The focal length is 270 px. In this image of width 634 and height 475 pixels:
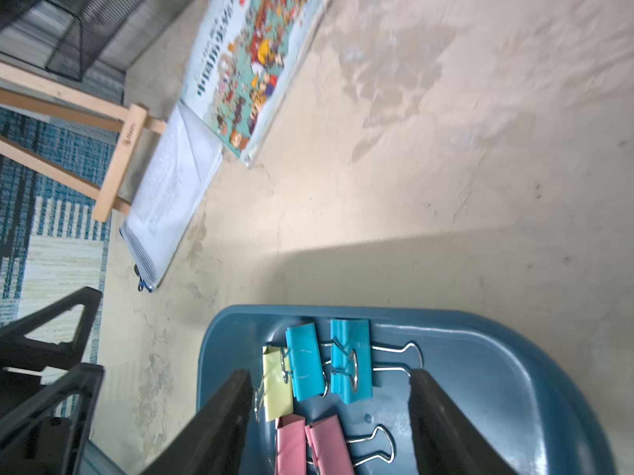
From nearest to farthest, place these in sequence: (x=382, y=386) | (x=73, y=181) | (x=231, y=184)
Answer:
(x=382, y=386), (x=231, y=184), (x=73, y=181)

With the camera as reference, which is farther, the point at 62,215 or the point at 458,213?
the point at 62,215

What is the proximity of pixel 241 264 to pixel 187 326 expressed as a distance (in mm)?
129

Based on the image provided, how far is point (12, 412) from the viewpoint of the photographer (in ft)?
0.502

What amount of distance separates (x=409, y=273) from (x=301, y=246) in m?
0.108

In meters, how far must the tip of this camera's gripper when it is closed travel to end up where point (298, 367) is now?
0.130

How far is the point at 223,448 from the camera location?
0.078 meters

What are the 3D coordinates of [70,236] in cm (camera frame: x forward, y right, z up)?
(57.4, -50.6, 0.2)

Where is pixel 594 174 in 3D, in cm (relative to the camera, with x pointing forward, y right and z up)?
(14.1, 15.5, 3.3)

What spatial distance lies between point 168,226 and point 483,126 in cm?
41.9

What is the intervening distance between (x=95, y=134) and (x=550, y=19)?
79.5cm

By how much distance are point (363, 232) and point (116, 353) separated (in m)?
0.514

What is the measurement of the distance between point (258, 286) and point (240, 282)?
0.096 ft

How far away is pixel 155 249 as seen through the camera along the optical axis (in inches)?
16.84

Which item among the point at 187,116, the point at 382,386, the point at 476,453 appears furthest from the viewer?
the point at 187,116

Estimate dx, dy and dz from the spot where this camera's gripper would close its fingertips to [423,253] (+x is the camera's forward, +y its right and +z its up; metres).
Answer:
(0.097, 0.073, 0.039)

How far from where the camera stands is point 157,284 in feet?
1.358

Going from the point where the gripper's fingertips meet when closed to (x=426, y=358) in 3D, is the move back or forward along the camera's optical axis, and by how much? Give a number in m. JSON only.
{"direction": "forward", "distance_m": 0.086}

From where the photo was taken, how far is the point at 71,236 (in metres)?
0.574

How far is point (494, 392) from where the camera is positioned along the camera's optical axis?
0.516 feet

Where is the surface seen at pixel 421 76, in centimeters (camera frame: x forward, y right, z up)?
(20.7, 8.3, 11.9)

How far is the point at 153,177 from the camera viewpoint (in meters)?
0.451

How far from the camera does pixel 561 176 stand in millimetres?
150

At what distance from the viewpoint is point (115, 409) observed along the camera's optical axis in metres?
0.470

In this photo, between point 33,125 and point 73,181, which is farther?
point 33,125

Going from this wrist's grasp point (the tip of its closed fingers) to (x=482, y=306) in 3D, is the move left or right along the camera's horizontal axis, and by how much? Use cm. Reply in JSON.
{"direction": "right", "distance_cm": 10.1}

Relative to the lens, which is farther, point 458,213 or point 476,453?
point 458,213
